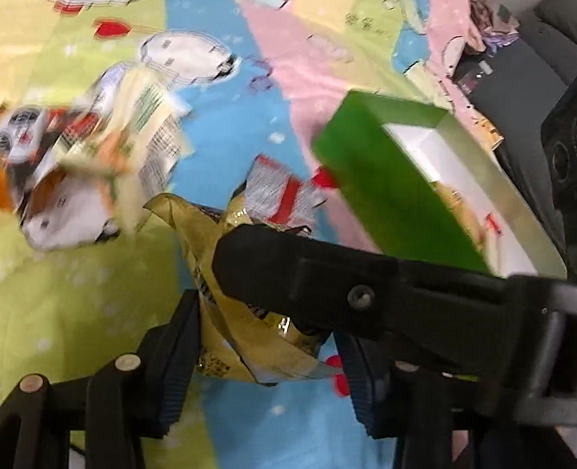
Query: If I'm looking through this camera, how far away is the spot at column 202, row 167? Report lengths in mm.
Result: about 225 mm
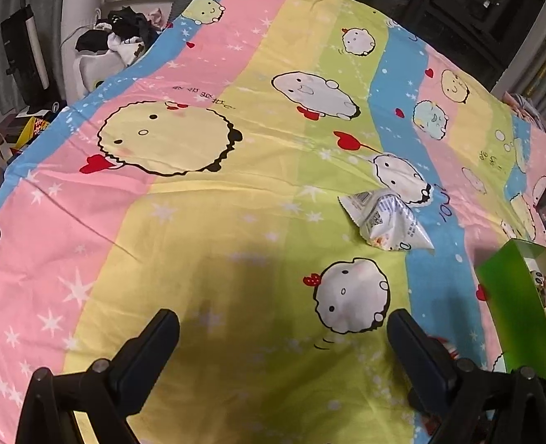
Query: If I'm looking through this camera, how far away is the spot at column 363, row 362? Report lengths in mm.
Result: about 146 mm
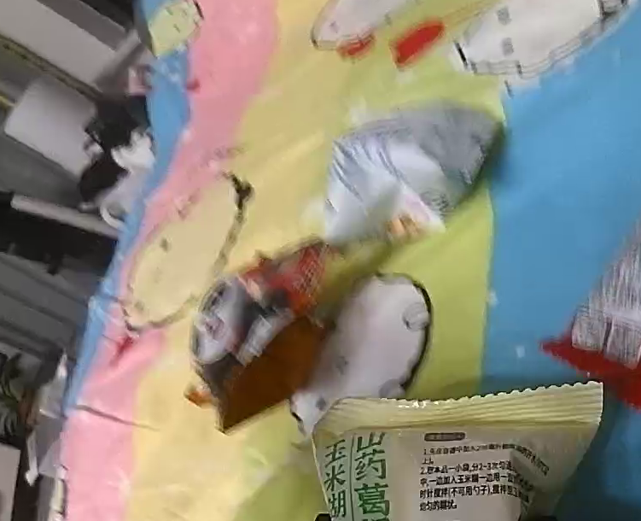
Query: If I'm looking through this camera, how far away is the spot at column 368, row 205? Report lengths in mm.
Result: about 207 mm
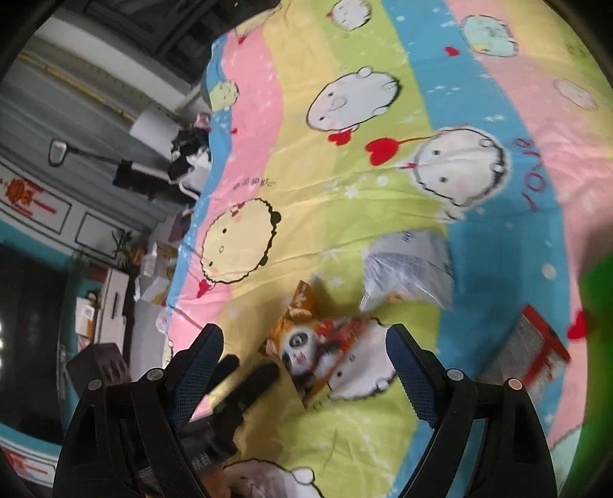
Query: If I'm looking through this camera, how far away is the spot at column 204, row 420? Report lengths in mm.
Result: about 101 mm
